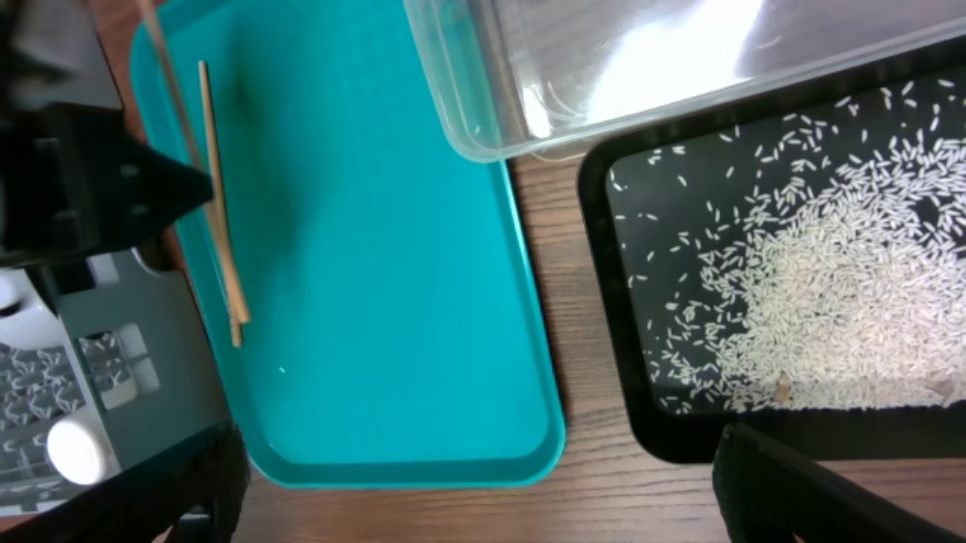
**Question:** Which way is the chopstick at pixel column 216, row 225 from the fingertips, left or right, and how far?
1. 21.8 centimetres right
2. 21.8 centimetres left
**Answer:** 2

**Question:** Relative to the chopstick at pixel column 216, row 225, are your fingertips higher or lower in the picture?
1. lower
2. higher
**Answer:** 1

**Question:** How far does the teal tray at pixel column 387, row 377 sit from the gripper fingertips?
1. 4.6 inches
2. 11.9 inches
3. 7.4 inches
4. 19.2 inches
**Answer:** 2

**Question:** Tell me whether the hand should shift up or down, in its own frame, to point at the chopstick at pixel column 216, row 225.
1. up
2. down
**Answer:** 2

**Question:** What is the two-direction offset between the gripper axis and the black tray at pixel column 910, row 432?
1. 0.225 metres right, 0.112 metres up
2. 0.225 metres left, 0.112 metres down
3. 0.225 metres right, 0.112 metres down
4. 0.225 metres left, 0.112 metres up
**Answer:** 3

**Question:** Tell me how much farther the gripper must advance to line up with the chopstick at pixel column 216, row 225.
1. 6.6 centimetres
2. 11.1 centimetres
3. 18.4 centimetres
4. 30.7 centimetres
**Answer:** 4

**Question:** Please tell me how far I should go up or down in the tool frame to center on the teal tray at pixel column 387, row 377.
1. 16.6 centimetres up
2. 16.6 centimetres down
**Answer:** 2

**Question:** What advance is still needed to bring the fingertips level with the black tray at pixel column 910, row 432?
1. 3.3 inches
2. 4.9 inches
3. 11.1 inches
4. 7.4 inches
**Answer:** 2

